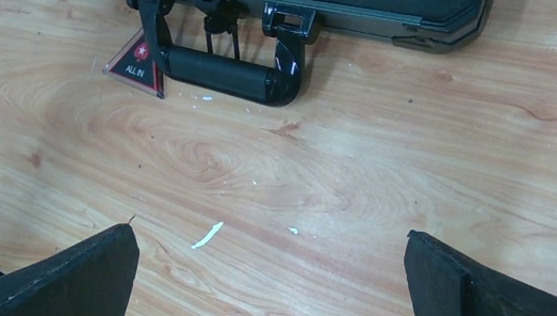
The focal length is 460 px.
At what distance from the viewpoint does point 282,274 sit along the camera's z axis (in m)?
0.32

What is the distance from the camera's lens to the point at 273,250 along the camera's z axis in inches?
12.66

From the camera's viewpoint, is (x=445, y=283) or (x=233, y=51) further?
(x=233, y=51)

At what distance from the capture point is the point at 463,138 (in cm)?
27.7

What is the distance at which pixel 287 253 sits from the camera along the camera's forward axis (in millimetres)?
317

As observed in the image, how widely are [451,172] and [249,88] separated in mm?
145

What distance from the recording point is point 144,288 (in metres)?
0.37

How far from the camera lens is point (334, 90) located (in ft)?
1.04

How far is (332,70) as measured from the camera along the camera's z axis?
1.048 feet

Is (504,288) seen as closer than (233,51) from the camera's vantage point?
Yes

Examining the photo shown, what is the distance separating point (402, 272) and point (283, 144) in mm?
119

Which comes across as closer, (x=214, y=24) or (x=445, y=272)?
(x=445, y=272)

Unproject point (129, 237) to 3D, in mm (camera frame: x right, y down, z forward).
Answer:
(-47, 25, 143)

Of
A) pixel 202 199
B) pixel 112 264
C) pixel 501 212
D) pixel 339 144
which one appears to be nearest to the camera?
pixel 112 264

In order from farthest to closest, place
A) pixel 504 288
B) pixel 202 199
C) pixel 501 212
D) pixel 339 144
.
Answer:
pixel 202 199
pixel 339 144
pixel 501 212
pixel 504 288

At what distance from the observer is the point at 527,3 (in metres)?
0.27

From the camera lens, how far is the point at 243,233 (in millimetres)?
333

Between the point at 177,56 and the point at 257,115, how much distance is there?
7.5cm

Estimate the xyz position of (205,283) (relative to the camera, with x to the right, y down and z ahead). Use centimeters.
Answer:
(-5.5, 9.5, 34.2)

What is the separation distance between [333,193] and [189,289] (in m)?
0.14

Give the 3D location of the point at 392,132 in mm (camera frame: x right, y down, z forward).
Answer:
(74, -16, 296)

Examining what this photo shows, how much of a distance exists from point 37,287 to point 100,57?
1.192 ft

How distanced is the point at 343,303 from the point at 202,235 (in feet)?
0.39
